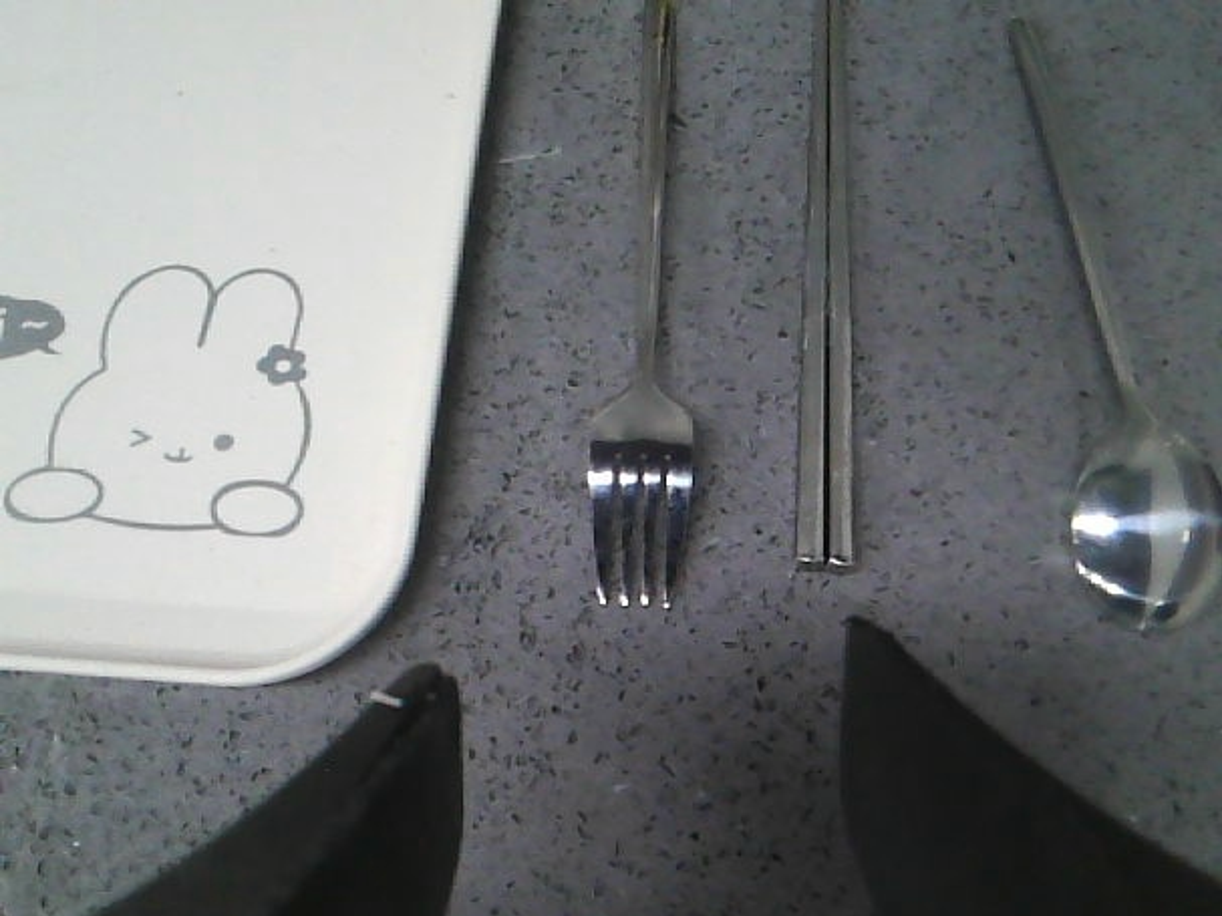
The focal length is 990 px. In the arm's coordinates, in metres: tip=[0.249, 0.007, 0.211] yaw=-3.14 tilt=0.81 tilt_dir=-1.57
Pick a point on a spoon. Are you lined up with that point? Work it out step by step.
Spoon: pixel (1152, 514)
Going straight down, the gripper lands at: (663, 823)
Gap right in the picture ≈ 0.115 m
Gap up in the picture ≈ 0.068 m
Picture right, in the arm's axes = (cos(yaw), sin(yaw)) = (cos(-3.14), sin(-3.14)) = (-1.000, -0.002)
Picture up, in the arm's axes = (-sin(yaw), cos(yaw)) = (0.002, -1.000)
Move = gap right · picture right + gap up · picture up = 0.115 · (-1.000, -0.002) + 0.068 · (0.002, -1.000) = (-0.115, -0.068) m
Target = tip + move = (0.249, 0.007) + (-0.115, -0.068) = (0.134, -0.061) m
Length of the move = √((-0.115)² + (-0.068)²) = 0.134 m
Lined up (within 0.02 m)? 0.134 ≥ 0.02, so no
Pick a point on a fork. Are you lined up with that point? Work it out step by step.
Fork: pixel (641, 433)
Going straight down, the gripper lands at: (663, 823)
Gap right in the picture ≈ -0.004 m
Gap up in the picture ≈ 0.085 m
Picture right, in the arm's axes = (cos(yaw), sin(yaw)) = (cos(-3.14), sin(-3.14)) = (-1.000, -0.002)
Picture up, in the arm's axes = (-sin(yaw), cos(yaw)) = (0.002, -1.000)
Move = gap right · picture right + gap up · picture up = -0.004 · (-1.000, -0.002) + 0.085 · (0.002, -1.000) = (0.004, -0.085) m
Target = tip + move = (0.249, 0.007) + (0.004, -0.085) = (0.253, -0.078) m
Length of the move = √(0.004² + (-0.085)²) = 0.085 m
Lined up (within 0.02 m)? 0.085 ≥ 0.02, so no
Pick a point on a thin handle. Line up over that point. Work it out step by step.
Thin handle: pixel (1053, 129)
Going straight down, the gripper lands at: (663, 823)
Gap right in the picture ≈ 0.113 m
Gap up in the picture ≈ 0.183 m
Picture right, in the arm's axes = (cos(yaw), sin(yaw)) = (cos(-3.14), sin(-3.14)) = (-1.000, -0.002)
Picture up, in the arm's axes = (-sin(yaw), cos(yaw)) = (0.002, -1.000)
Move = gap right · picture right + gap up · picture up = 0.113 · (-1.000, -0.002) + 0.183 · (0.002, -1.000) = (-0.113, -0.183) m
Target = tip + move = (0.249, 0.007) + (-0.113, -0.183) = (0.136, -0.176) m
Length of the move = √((-0.113)² + (-0.183)²) = 0.215 m
Lined up before the move (within 0.02 m)? 0.215 ≥ 0.02, so no
